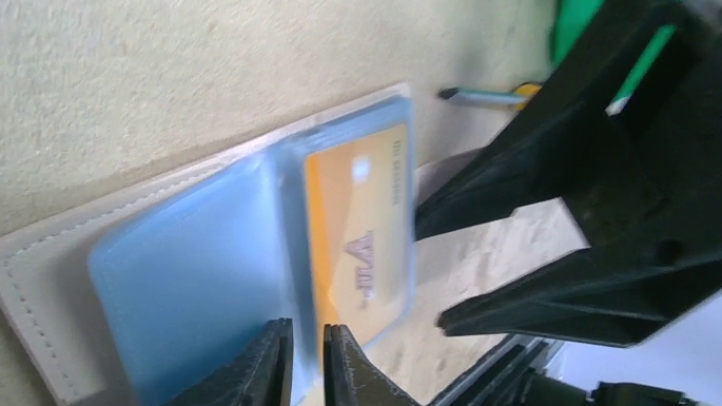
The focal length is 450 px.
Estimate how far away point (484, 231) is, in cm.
30.8
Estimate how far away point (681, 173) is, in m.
0.16
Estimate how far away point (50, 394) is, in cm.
10.5
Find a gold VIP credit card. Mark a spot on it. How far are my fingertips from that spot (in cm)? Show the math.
Where the fingertips would meet: pixel (307, 331), depth ≈ 14.8 cm
Gold VIP credit card: pixel (356, 173), depth ≈ 16.3 cm
Forward = object depth − fingertip depth = 16.3 − 14.8 = 1.5 cm
Right of the fingertips ≈ 1.7 cm
Down from the fingertips ≈ -5.4 cm
Straight-line distance = √(forward² + right² + down²) = √(1.5² + 1.7² + (-5.4)²) = 5.9 cm
